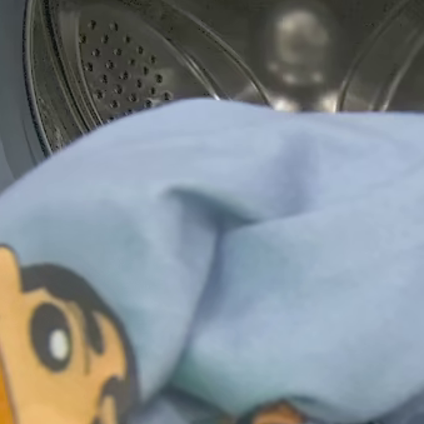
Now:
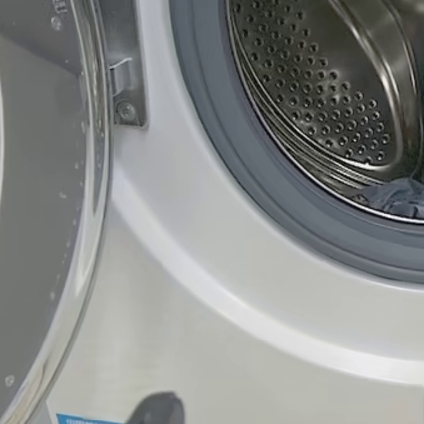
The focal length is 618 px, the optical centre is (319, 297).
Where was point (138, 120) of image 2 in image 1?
out of view
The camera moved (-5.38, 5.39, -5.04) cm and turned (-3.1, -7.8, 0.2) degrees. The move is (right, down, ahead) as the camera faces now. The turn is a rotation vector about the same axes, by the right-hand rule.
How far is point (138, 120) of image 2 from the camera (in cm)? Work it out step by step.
Match in image 1: out of view, so can't triangulate
Estimated depth ~ 37.6 cm
